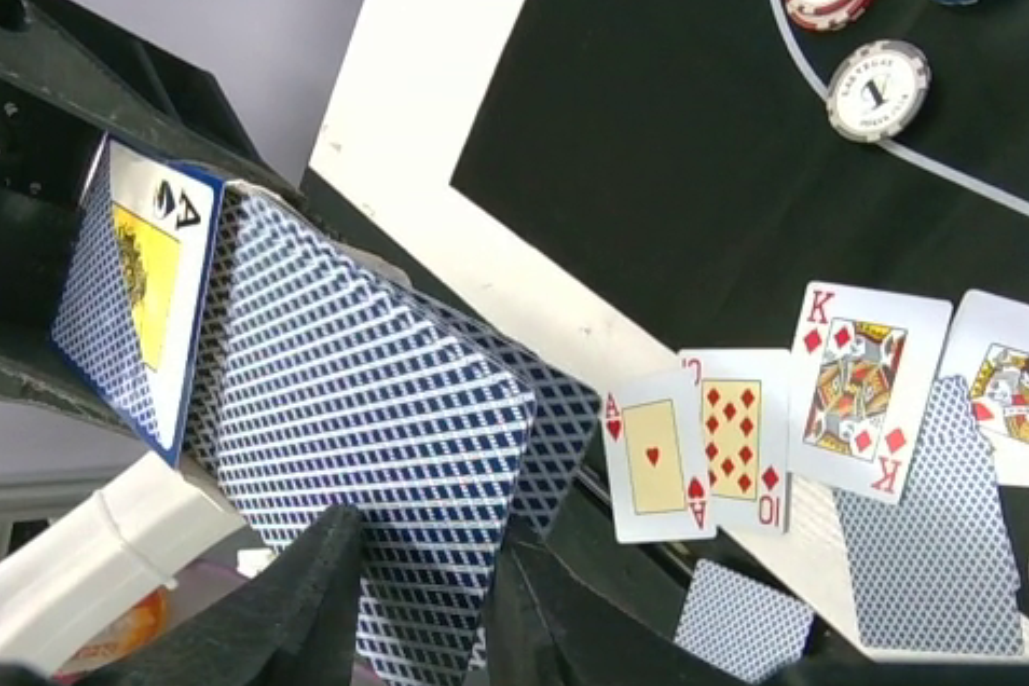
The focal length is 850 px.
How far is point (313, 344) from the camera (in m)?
0.158
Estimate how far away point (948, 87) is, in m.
0.344
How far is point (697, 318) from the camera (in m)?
0.433
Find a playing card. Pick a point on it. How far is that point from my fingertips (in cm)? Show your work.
Where the fingertips would meet: at (420, 524), depth ≈ 14.9 cm
Playing card: at (866, 346), depth ≈ 36.9 cm
Forward = object depth - fingertip depth = 36.9 - 14.9 = 22.0 cm
Right of the fingertips ≈ 19.0 cm
Down from the fingertips ≈ -5.0 cm
Straight-line distance = sqrt(forward^2 + right^2 + down^2) = sqrt(22.0^2 + 19.0^2 + (-5.0)^2) = 29.5 cm
